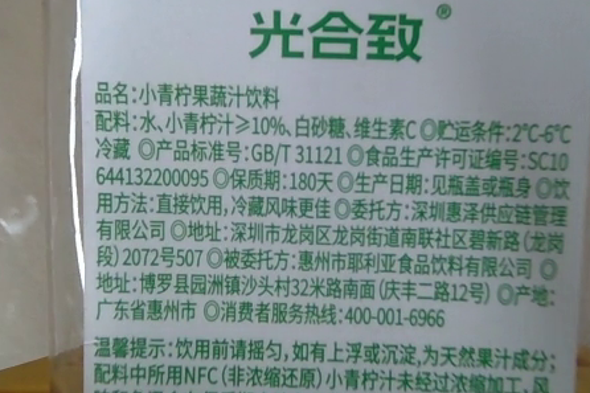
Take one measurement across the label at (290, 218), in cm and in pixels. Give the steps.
Real span: about 5.7 cm
Opposite edges: (84, 218), (582, 218)
Span in the image = 582 - 84 = 498 px
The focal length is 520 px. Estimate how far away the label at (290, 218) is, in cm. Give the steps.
Depth = focal length * real span / span in the image = 520 * 5.7 / 498 = 6.0 cm
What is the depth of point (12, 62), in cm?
18.9
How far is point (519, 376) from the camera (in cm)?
6.0
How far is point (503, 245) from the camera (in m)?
0.060
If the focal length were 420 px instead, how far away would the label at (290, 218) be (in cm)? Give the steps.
Depth = focal length * real span / span in the image = 420 * 5.7 / 498 = 4.8 cm
